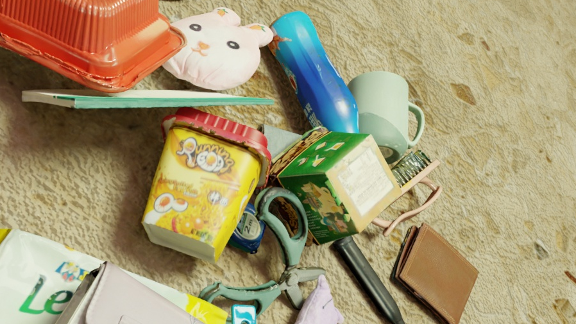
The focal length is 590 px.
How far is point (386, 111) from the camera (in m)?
0.761
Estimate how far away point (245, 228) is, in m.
0.658
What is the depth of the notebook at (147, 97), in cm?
59.2
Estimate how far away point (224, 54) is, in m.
0.680
